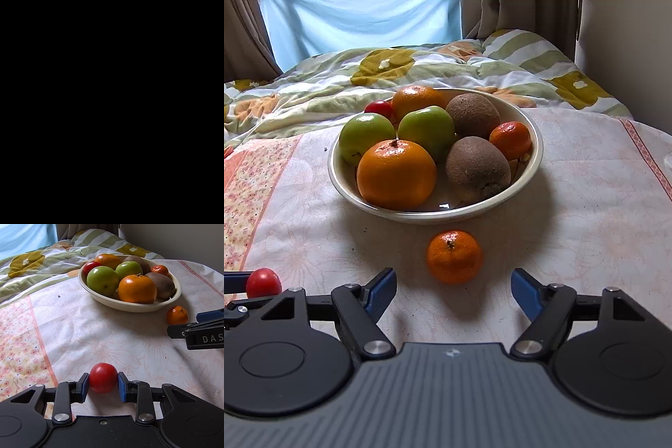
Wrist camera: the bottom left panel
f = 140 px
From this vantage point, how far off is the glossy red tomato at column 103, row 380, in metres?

0.135 metres

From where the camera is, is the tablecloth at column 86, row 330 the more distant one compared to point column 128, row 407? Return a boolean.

true

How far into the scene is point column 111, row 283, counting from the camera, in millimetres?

225 millimetres

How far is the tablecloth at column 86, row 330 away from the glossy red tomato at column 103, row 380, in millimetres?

97 millimetres

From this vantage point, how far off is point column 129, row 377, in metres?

0.170 metres

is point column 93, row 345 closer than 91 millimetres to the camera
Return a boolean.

false

